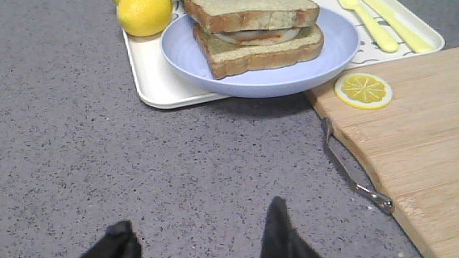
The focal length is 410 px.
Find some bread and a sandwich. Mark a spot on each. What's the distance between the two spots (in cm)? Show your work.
Bread: pixel (229, 59), depth: about 43.9 cm
Sandwich: pixel (244, 31), depth: about 45.9 cm
Difference across the image: about 4.0 cm
Depth difference = 45.9 - 43.9 = 2.0 cm
Total distance = sqrt(difference across the image^2 + depth difference^2) = sqrt(4.0^2 + 2.0^2) = 4.5 cm
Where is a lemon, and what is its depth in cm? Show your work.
Location: (364, 90)
Edges: (334, 91), (392, 91)
Size in pixels = 392 - 334 = 58 px
Actual size: about 5.9 cm
Distance = focal length * actual size / size in pixels = 410 * 5.9 / 58 = 41.7 cm
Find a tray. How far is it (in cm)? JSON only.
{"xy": [161, 88], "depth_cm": 46.9}
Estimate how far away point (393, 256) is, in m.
0.317
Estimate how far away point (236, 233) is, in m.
0.336
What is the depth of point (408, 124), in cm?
39.6
